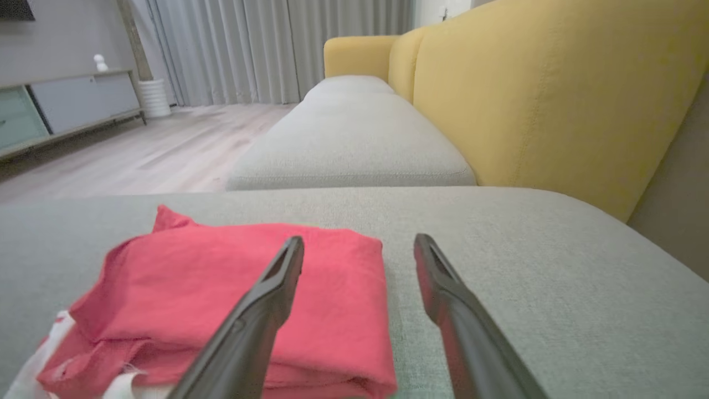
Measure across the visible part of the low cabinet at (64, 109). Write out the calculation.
Actual size ≈ 36.7 cm
Edge pixels: (57, 78), (71, 134)
Apparent size = sqrt((71 - 57)^2 + (134 - 78)^2) = 58 px
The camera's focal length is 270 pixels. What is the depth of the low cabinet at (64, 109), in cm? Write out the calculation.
Distance = focal length * actual size / apparent size = 270 * 36.7 / 58 = 170.8 cm
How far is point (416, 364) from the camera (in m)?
0.17
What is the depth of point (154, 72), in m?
2.94
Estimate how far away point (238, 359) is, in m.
0.06
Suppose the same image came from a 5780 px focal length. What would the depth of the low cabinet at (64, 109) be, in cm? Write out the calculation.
Distance = focal length * actual size / apparent size = 5780 * 36.7 / 58 = 3657.3 cm
